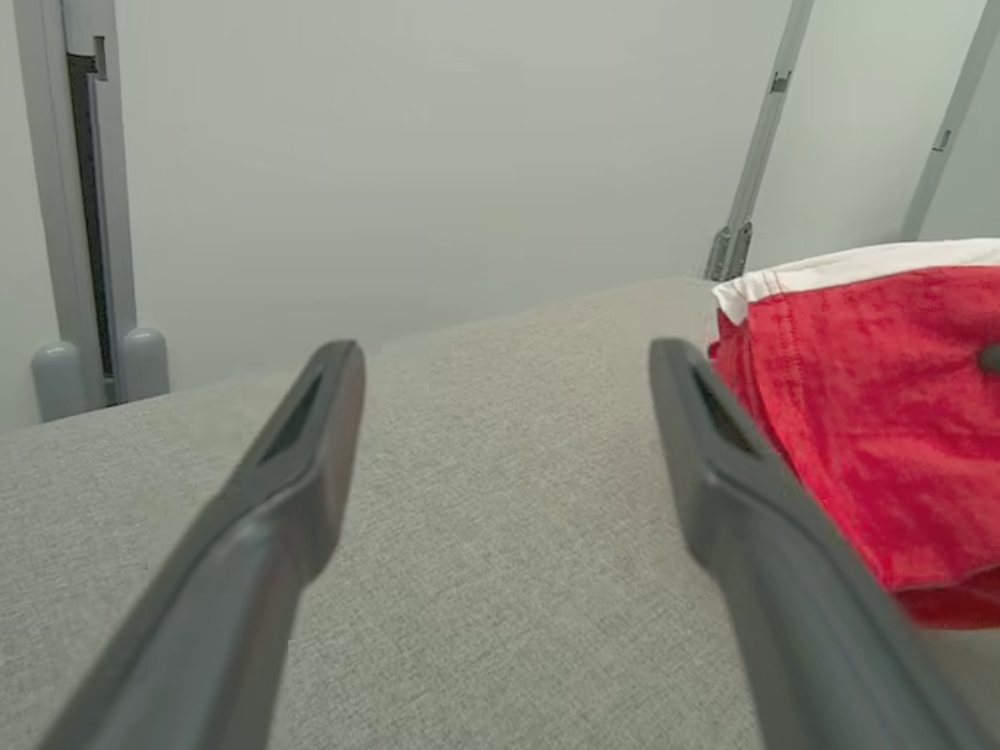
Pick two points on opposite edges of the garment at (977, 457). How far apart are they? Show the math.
Real size ≈ 15.3 cm
Endpoints: (962, 240), (989, 627)
Apparent size = √((989 - 962)² + (627 - 240)²) = 388 px
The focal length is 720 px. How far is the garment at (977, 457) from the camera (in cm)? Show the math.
Distance from the camera = focal length × real size / apparent size = 720 × 15.3 / 388 = 28.4 cm
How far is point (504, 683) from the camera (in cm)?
24.5
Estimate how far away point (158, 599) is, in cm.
6.2
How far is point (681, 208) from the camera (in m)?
1.166
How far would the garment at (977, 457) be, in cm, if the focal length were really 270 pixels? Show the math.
Distance from the camera = focal length × real size / apparent size = 270 × 15.3 / 388 = 10.6 cm
